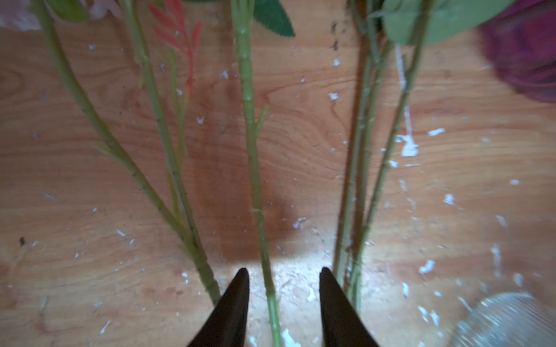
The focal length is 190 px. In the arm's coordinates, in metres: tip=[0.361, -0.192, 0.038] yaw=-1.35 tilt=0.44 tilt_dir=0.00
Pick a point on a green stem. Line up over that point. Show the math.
Green stem: at (421, 29)
Spot straight below the gripper: (276, 253)
Gap right in the picture ≈ 0.077 m
Gap up in the picture ≈ 0.120 m
Picture right, in the arm's axes = (cos(yaw), sin(yaw)) = (cos(-1.35), sin(-1.35)) = (0.219, -0.976)
Picture up, in the arm's axes = (-sin(yaw), cos(yaw)) = (0.976, 0.219)
Move = gap right × picture right + gap up × picture up = 0.077 × (0.219, -0.976) + 0.120 × (0.976, 0.219) = (0.134, -0.049) m
New position = tip + move = (0.361, -0.192) + (0.134, -0.049) = (0.495, -0.241) m
Length of the move = √(0.134² + (-0.049)²) = 0.143 m
Lined up to begin with (within 0.02 m)? 0.143 ≥ 0.02, so no
